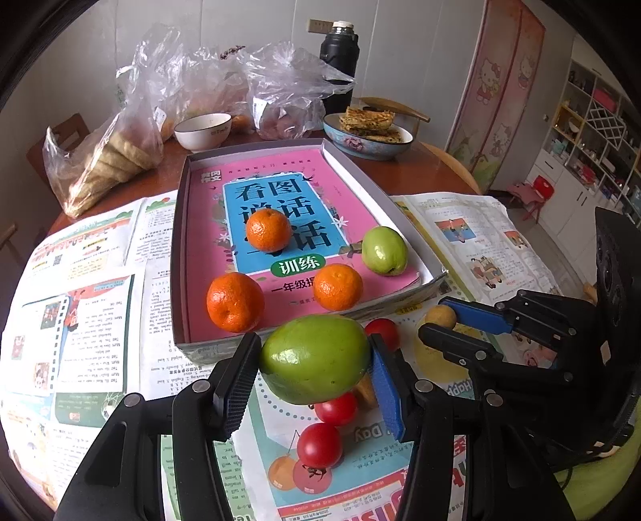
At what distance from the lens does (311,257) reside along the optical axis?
0.236 m

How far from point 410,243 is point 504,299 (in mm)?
148

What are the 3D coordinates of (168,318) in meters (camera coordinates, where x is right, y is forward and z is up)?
(-0.131, 0.190, -0.039)

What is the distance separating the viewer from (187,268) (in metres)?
0.211

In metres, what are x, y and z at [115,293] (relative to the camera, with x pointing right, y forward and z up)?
(-0.209, 0.195, -0.020)

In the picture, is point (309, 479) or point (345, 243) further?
point (345, 243)

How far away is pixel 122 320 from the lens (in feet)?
0.589

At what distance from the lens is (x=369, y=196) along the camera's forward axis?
0.961ft

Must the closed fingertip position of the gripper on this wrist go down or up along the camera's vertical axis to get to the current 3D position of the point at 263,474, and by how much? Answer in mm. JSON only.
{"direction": "down", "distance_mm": 100}

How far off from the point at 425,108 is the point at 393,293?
1511 mm

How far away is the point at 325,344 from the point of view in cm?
9.8

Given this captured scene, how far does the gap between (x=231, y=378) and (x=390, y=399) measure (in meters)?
0.058

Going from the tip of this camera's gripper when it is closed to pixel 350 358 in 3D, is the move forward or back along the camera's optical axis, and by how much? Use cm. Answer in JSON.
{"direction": "back", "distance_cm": 3.1}

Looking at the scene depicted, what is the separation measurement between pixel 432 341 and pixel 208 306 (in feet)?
0.504

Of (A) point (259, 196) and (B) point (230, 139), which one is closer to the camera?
(A) point (259, 196)

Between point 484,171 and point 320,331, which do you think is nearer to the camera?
point 320,331

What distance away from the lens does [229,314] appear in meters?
0.156

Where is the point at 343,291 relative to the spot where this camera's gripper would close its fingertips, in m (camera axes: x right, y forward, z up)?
(0.020, 0.048, 0.022)

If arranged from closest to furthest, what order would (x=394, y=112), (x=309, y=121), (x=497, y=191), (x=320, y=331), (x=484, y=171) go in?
(x=320, y=331) < (x=309, y=121) < (x=394, y=112) < (x=484, y=171) < (x=497, y=191)

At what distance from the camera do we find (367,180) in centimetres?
28.9

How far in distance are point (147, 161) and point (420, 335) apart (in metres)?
0.475

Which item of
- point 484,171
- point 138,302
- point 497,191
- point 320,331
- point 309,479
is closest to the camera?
point 320,331

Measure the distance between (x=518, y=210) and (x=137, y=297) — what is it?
312.1cm

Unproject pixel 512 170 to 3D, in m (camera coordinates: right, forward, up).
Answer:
(1.980, 1.742, 1.041)

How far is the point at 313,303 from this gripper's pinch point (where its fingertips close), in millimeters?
74

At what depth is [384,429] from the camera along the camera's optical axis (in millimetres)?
150

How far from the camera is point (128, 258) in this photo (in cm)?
22.6
